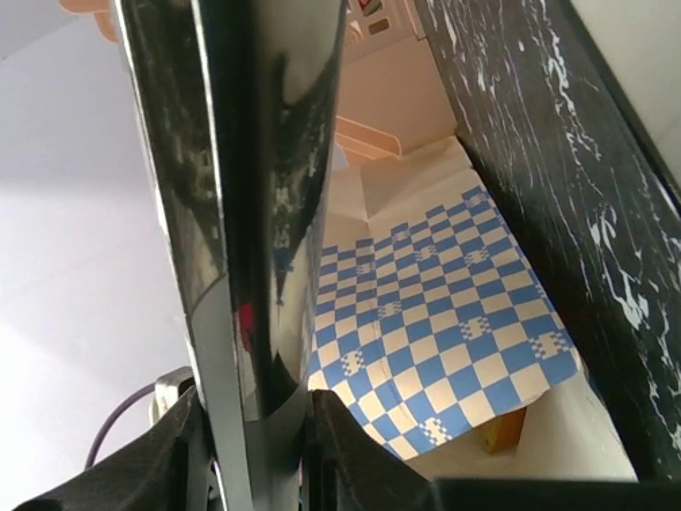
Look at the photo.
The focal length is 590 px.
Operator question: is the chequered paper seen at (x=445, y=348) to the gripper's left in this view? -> no
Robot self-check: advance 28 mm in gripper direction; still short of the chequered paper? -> yes
